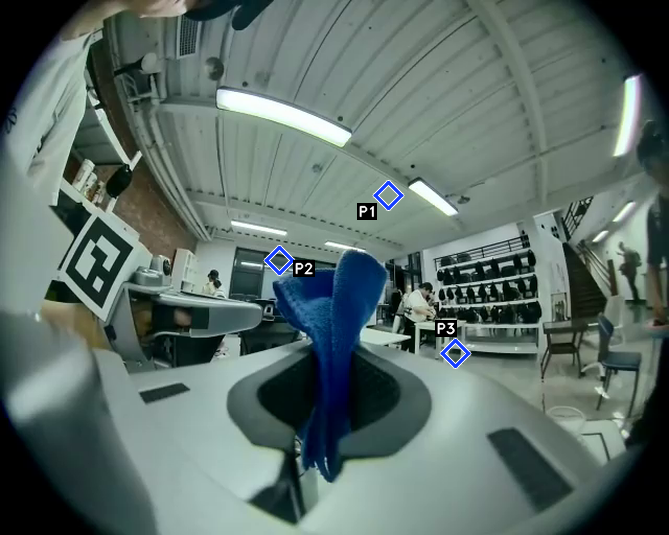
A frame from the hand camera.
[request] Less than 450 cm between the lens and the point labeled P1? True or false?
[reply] True.
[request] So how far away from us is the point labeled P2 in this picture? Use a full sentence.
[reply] The depth of the point labeled P2 is 455 cm.
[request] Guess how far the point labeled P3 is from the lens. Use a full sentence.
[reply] In camera coordinates, the point labeled P3 has a depth of 243 cm.
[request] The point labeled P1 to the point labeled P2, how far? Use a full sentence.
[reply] The point labeled P1 and the point labeled P2 sit about 347 cm from each other.
